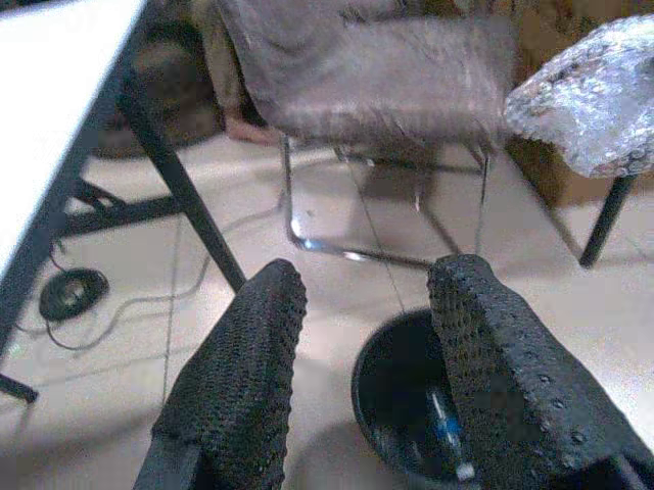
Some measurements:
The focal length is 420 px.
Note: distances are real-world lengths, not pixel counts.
* **dist point <482, 391> to point <249, 365>:** 3.9cm
* **range point <512, 407> to point <543, 339>:** 1.2cm
* **closer: point <253, 22> or point <512, 407>:** Point <512, 407>
* **point <342, 281> / point <321, 376> distance:** 23.2cm
